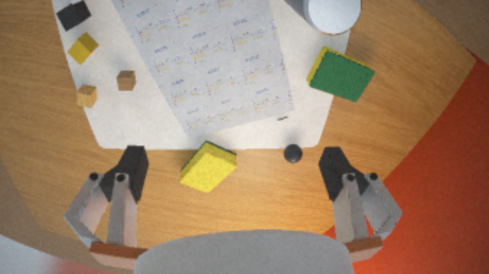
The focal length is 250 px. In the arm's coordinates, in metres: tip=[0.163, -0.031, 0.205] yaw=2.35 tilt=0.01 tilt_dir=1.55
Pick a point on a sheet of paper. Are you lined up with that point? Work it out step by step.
Sheet of paper: pixel (209, 41)
Spot straight below the gripper: (225, 19)
Offset right in the image ~ -0.022 m
Offset up in the image ~ -0.035 m
Image right, in the arm's axes = (cos(yaw), sin(yaw)) = (cos(2.35), sin(2.35)) = (-0.703, 0.711)
Image up, in the arm's axes = (-sin(yaw), cos(yaw)) = (-0.711, -0.703)
Move = offset right * image right + offset up * image up = -0.022 * (-0.703, 0.711) + (-0.035) * (-0.711, -0.703) = (0.040, 0.009) m
Target = tip + move = (0.163, -0.031) + (0.040, 0.009) = (0.203, -0.022) m
Distance to move = sqrt(0.040**2 + 0.009**2) = 0.041 m
Lined up (within 0.02 m)? 0.041 >= 0.02, so no
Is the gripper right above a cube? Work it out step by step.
Cube: pixel (126, 80)
Spot straight below the gripper: (225, 19)
Offset right in the image ~ -0.154 m
Offset up in the image ~ -0.087 m
Image right, in the arm's axes = (cos(yaw), sin(yaw)) = (cos(2.35), sin(2.35)) = (-0.703, 0.711)
Image up, in the arm's axes = (-sin(yaw), cos(yaw)) = (-0.711, -0.703)
Move = offset right * image right + offset up * image up = -0.154 * (-0.703, 0.711) + (-0.087) * (-0.711, -0.703) = (0.170, -0.048) m
Target = tip + move = (0.163, -0.031) + (0.170, -0.048) = (0.333, -0.079) m
Distance to move = sqrt(0.170**2 + (-0.048)**2) = 0.177 m
Lined up (within 0.02 m)? 0.177 >= 0.02, so no
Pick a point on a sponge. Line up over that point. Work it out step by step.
Sponge: pixel (339, 74)
Spot straight below the gripper: (225, 19)
Offset right in the image ~ 0.185 m
Offset up in the image ~ -0.069 m
Image right, in the arm's axes = (cos(yaw), sin(yaw)) = (cos(2.35), sin(2.35)) = (-0.703, 0.711)
Image up, in the arm's axes = (-sin(yaw), cos(yaw)) = (-0.711, -0.703)
Move = offset right * image right + offset up * image up = 0.185 * (-0.703, 0.711) + (-0.069) * (-0.711, -0.703) = (-0.081, 0.180) m
Target = tip + move = (0.163, -0.031) + (-0.081, 0.180) = (0.082, 0.149) m
Distance to move = sqrt((-0.081)**2 + 0.180**2) = 0.197 m
Lined up before the move (within 0.02 m)? 0.197 >= 0.02, so no
